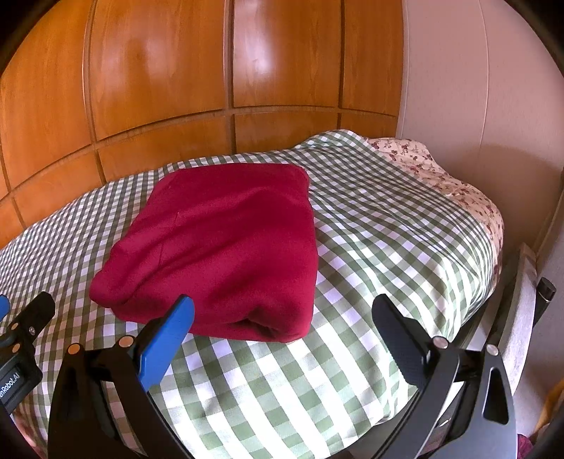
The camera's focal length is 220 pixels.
how far away is the floral sheet at (458, 184) from the camera in this shot
Measure in cm. Answer in a sentence. The distance from the camera to the floral sheet at (458, 184) comes out to 47.9 cm.
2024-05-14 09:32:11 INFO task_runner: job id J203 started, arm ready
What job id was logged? J203
With the red garment at (226, 247) as zero, what's the depth of the checked cover at (388, 247), in cm? Use a full sentence. Depth-wise, the checked cover at (388, 247) exceeds the red garment at (226, 247) by 9.8 cm.
The spot at pixel (389, 174) further away than the spot at pixel (188, 362)? Yes or no? yes
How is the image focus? The image is sharp, with the bed and gripper clearly visible.
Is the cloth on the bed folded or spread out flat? Loosely folded
ok so the spot at pixel (168, 182) and the spot at pixel (259, 109), which one is further away from the camera in this shot
Use a full sentence. Between the spot at pixel (259, 109) and the spot at pixel (168, 182), the one that lies farther from the camera is the spot at pixel (259, 109).
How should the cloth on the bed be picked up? Pinch an edge and lift gently
